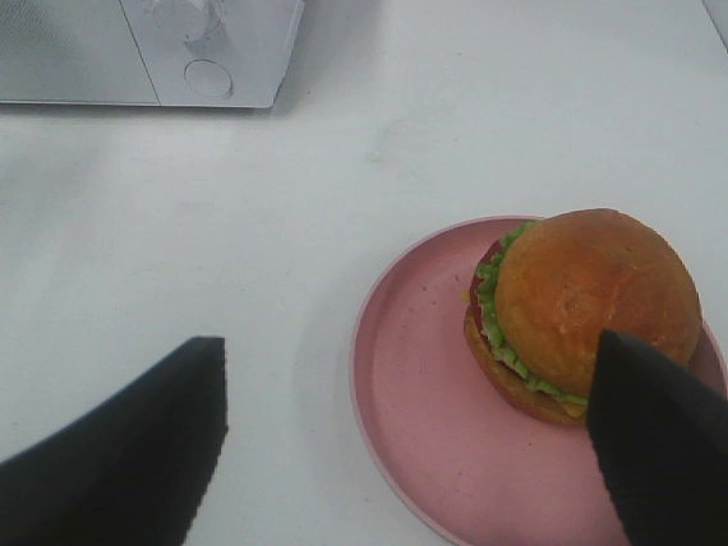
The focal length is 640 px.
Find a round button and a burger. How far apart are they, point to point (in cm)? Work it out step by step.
Round button: pixel (208, 79), depth ≈ 49.7 cm
Burger: pixel (568, 277), depth ≈ 30.6 cm
Gap in the image plane ≈ 26.9 cm
Depth gap = 49.7 - 30.6 = 19.1 cm
Distance = √(gap in the image plane² + depth gap²) = √(26.9² + 19.1²) = 33.0 cm
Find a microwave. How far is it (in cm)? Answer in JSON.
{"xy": [132, 19], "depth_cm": 46.0}
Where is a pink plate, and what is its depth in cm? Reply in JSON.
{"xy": [489, 475], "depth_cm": 34.5}
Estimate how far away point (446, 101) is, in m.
0.551
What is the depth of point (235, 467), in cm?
35.2
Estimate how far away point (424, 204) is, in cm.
47.4
